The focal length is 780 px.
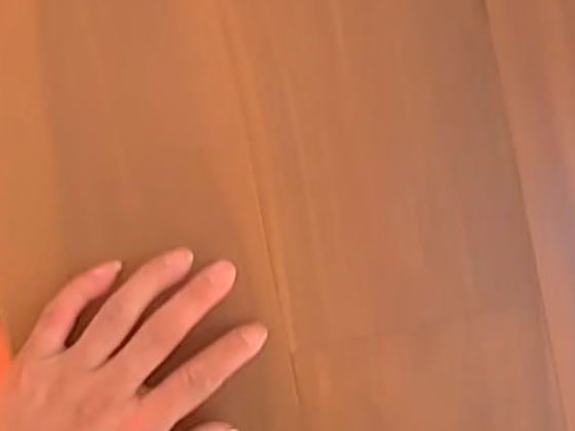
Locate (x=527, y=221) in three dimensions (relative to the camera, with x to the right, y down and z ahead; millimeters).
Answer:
(142, 3, 469)

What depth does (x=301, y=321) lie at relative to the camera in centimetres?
45.7

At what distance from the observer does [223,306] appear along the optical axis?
44.2 centimetres

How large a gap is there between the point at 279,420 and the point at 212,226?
0.389 ft

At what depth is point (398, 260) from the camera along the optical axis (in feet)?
1.52

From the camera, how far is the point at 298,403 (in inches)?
18.15

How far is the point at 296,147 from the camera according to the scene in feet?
1.48

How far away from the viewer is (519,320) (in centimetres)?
47.4

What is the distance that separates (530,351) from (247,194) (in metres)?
0.19

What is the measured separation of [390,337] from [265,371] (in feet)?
0.25

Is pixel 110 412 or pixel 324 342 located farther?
pixel 324 342

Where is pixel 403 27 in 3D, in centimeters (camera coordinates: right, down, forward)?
(6.8, -11.1, 45.4)

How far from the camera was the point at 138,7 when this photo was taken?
0.43 m

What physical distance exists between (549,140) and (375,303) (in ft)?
0.47

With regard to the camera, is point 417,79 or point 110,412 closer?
point 110,412

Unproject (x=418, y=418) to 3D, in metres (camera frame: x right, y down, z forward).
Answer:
(0.077, 0.119, 0.473)

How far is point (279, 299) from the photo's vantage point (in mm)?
454

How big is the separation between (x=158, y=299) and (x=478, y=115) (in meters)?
0.21

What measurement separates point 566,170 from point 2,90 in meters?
0.33

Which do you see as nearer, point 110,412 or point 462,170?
point 110,412

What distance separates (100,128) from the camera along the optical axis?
17.10 inches
